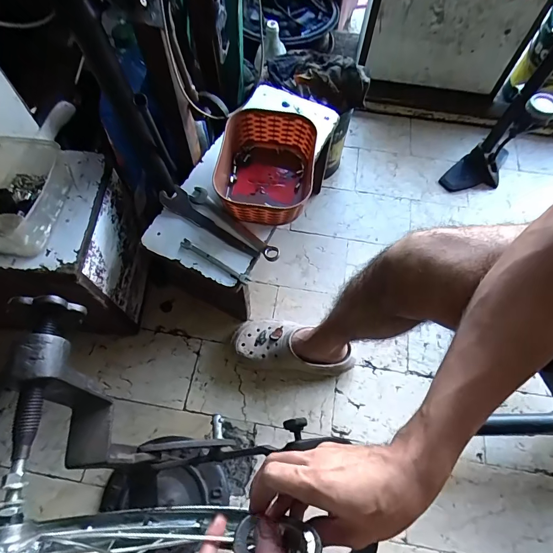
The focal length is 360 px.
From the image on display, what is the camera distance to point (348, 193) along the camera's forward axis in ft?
3.195

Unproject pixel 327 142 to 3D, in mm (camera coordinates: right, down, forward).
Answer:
(107, -281, 762)

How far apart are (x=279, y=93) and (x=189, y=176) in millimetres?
276

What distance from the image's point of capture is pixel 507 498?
679 millimetres

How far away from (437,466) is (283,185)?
51.6 cm

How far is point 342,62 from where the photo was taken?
0.785 metres

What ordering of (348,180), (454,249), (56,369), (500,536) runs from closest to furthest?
1. (56,369)
2. (454,249)
3. (500,536)
4. (348,180)

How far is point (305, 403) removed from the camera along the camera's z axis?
0.743 meters

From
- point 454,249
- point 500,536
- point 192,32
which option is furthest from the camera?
point 192,32

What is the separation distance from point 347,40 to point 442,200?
740 mm

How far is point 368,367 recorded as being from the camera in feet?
2.541

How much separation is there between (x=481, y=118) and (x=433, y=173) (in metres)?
0.250

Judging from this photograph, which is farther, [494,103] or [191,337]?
[494,103]

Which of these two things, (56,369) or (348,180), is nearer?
(56,369)

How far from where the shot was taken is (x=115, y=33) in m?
0.682

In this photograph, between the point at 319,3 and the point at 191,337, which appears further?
the point at 319,3

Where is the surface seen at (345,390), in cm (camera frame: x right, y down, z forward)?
(14.4, 23.7, 75.8)

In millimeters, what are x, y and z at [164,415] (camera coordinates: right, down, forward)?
(-223, 276, 725)

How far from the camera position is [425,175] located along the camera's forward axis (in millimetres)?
987

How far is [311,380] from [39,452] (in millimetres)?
552

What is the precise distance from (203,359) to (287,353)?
0.188 m

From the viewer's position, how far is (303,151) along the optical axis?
2.259 feet

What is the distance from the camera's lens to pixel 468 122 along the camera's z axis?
1.052 metres
